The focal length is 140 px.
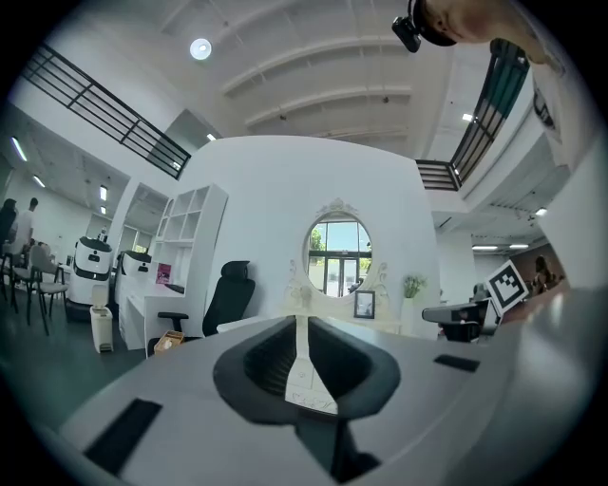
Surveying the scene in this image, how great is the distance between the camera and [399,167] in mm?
975

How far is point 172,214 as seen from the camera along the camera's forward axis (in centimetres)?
145.6

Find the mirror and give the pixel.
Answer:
(339, 255)

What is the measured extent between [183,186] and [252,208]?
2.35 meters

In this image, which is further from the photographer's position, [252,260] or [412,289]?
[252,260]

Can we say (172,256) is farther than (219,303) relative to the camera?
Yes

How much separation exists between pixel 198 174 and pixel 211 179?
2.435 feet

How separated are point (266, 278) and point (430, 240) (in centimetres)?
121.6

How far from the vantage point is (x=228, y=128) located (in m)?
3.96

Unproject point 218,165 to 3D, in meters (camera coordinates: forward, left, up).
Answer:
(1.972, 1.388, 1.290)

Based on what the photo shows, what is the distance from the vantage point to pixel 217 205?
141.9 centimetres

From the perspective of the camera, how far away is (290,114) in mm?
3886

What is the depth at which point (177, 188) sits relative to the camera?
2492 millimetres

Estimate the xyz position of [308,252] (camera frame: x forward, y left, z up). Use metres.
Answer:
(1.019, -0.031, -0.063)

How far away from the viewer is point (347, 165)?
3.673 ft

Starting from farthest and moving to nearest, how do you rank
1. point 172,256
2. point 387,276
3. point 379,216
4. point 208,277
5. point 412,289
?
1. point 172,256
2. point 208,277
3. point 379,216
4. point 387,276
5. point 412,289

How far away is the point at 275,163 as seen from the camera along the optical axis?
1.46m

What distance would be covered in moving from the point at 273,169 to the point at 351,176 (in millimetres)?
850
